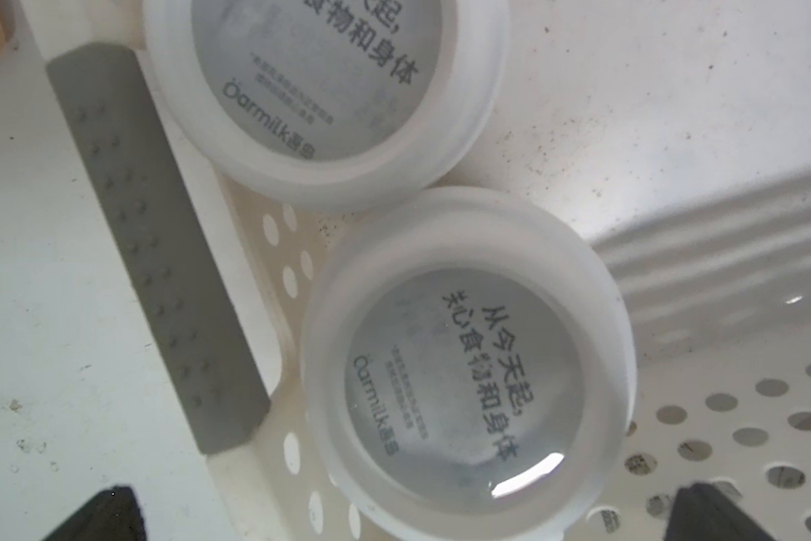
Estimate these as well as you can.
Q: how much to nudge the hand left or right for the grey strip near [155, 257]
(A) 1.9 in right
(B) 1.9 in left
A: (B)
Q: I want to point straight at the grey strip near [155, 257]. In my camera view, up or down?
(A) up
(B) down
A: (A)
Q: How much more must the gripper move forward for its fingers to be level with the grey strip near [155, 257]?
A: 1.2 in
